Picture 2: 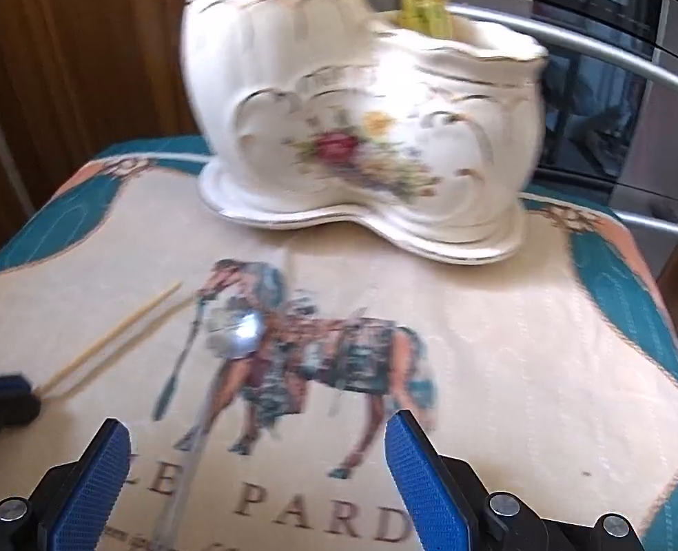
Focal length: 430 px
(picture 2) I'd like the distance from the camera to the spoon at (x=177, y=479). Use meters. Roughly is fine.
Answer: 0.13 metres
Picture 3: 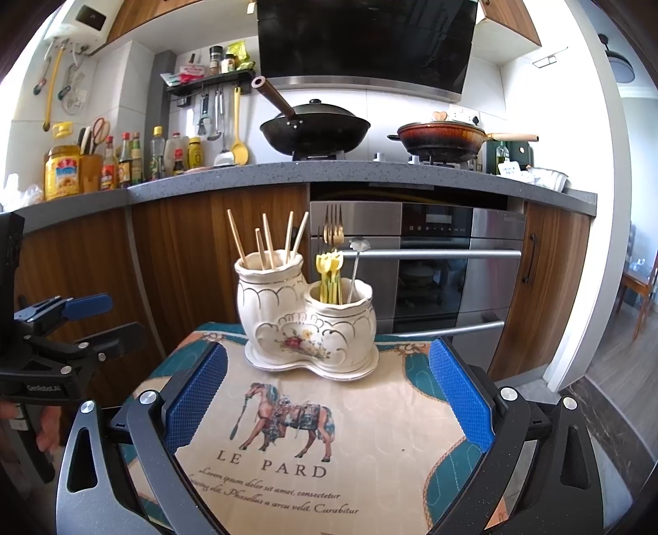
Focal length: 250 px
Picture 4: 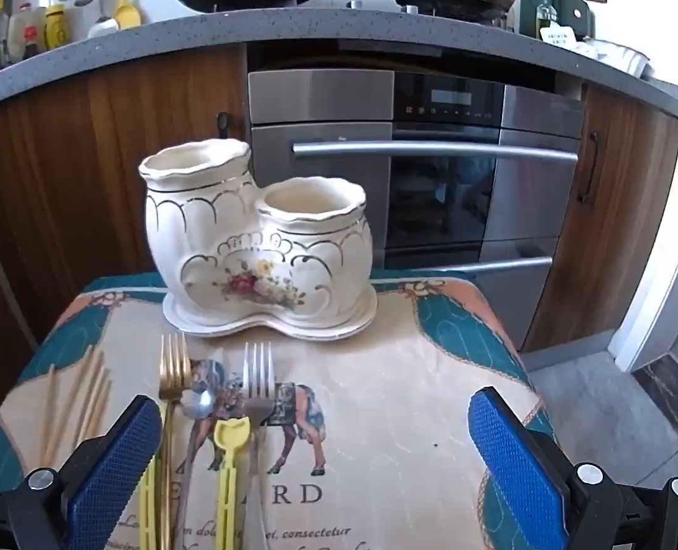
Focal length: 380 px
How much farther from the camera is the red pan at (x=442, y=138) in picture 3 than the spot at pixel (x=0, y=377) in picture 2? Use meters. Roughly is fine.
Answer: 0.52 metres
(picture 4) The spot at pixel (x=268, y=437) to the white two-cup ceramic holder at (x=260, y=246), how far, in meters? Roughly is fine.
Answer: 0.13 metres
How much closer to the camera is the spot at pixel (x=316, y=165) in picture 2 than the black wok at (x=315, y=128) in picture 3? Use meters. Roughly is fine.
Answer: 0.43 metres
